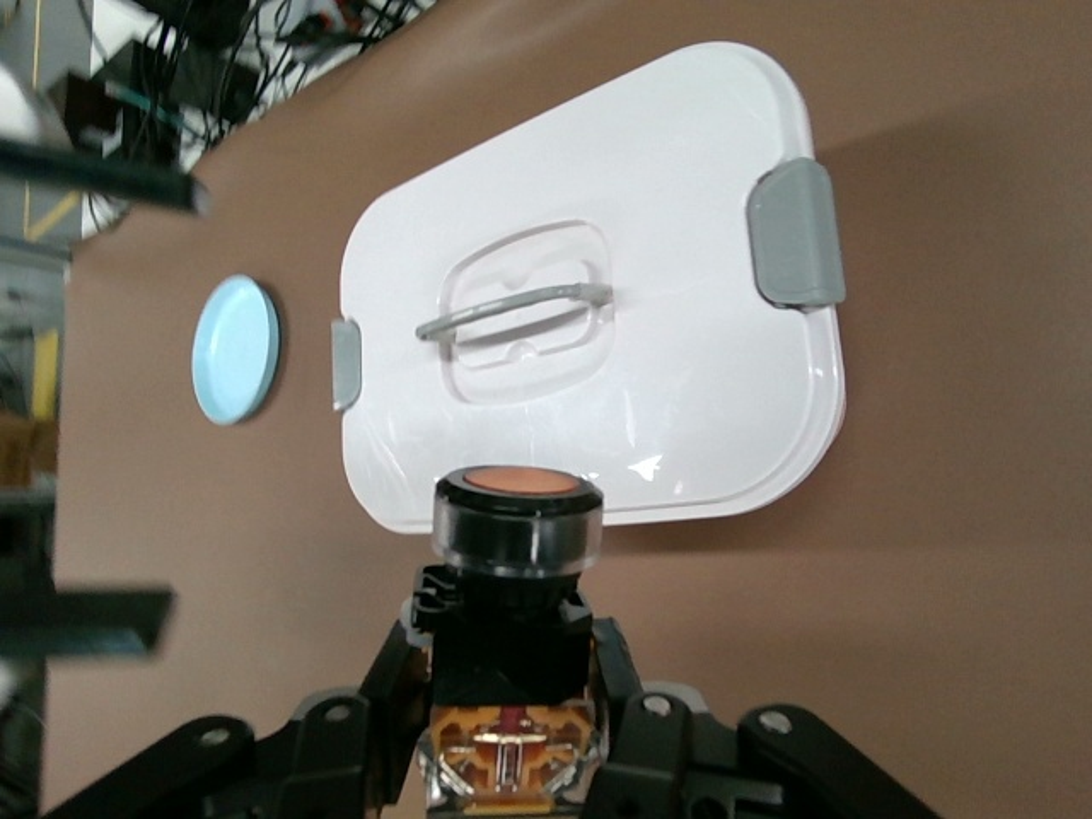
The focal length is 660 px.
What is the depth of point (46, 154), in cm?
22.6
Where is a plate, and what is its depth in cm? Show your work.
Location: (236, 340)
Opposite edges: (225, 423), (246, 277)
Size in the image = sqrt((246 - 225)^2 + (423 - 277)^2) = 148 px
True size: about 18.1 cm
Depth = focal length * true size / size in the image = 660 * 18.1 / 148 = 80.7 cm
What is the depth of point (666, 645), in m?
0.46
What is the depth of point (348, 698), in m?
0.12
